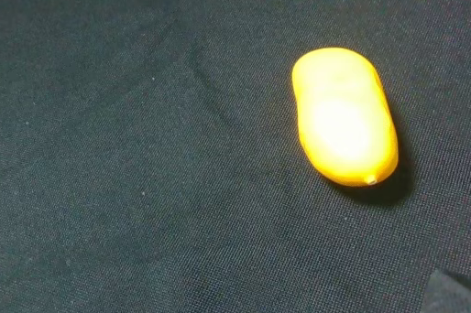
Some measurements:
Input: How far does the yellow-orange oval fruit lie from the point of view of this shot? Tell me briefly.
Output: Depth: 14.3 inches.
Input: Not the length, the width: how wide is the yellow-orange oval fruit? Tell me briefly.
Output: Just about 2.3 inches.
